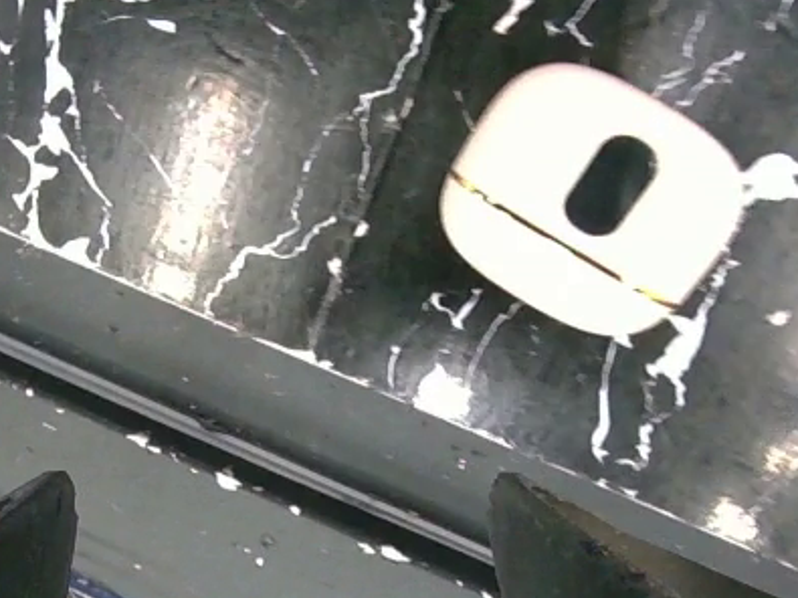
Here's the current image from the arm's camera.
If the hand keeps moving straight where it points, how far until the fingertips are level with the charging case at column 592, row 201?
Approximately 1.7 in.
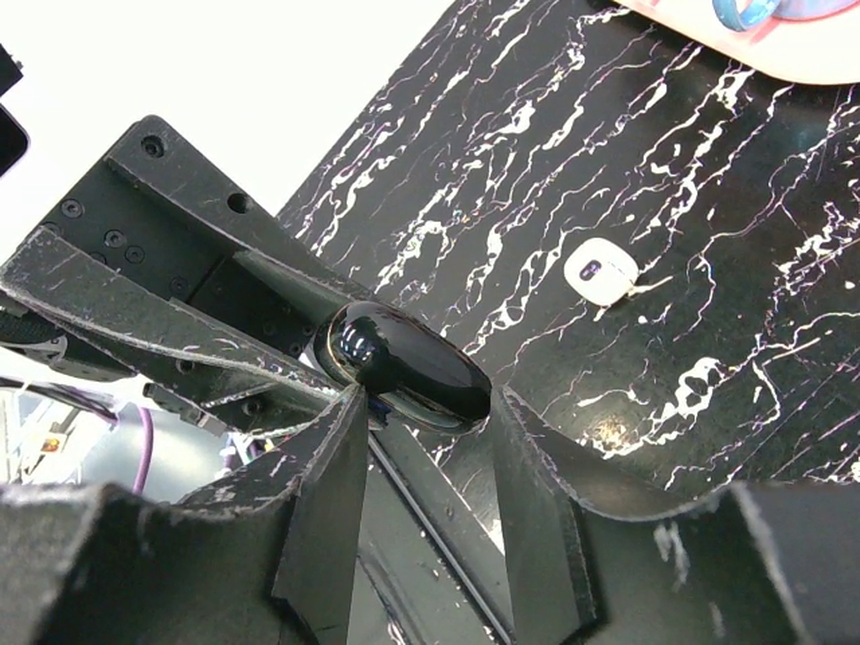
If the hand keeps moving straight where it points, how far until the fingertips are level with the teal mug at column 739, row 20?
Approximately 12.4 in.
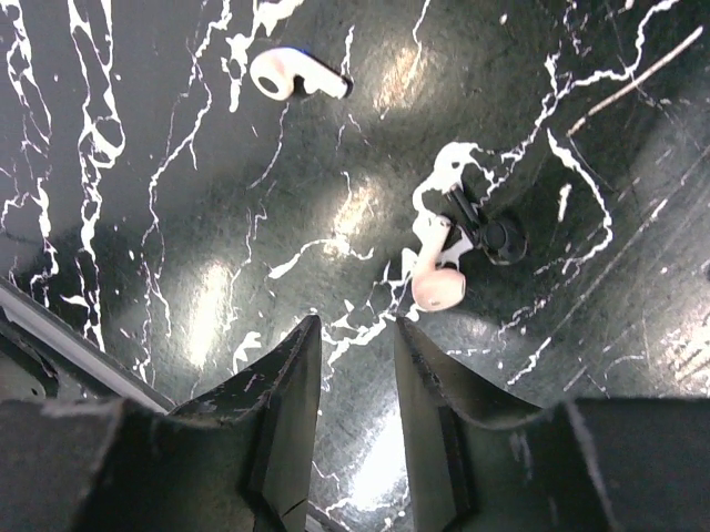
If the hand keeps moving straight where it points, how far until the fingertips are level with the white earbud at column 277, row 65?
Approximately 2.3 in.
